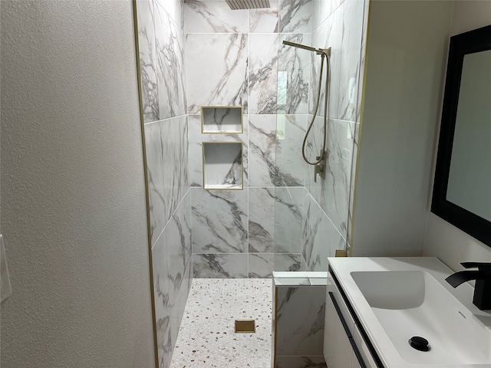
(1) which of the white marble tile located at [352, 185] and the shower head located at [309, 47] does the camera see from farther away
Options: the shower head | the white marble tile
Solution: the shower head
(2) Would you mind estimating how wide the lower shower niche shelf located at [222, 165] is?
Options: 0.2 ft | 1.0 ft | 0.5 ft | 2.1 ft
Solution: 1.0 ft
(3) Actual length of the shower head located at [309, 47], please.
Options: 0.4 ft | 0.9 ft
Solution: 0.9 ft
